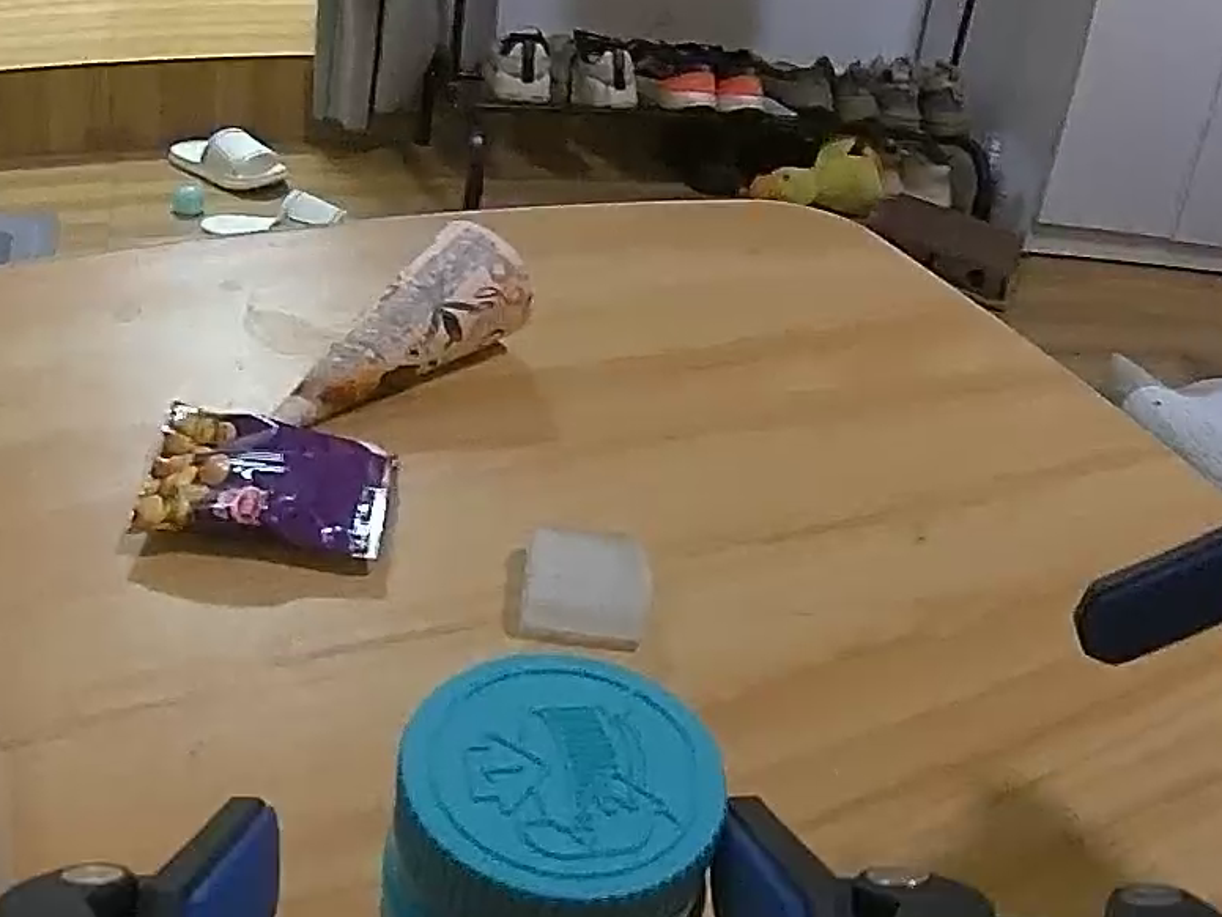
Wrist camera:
In this image, the depth of the purple packet is roughly 0.318 meters.
At full length, the purple packet measures close to 0.070 meters.
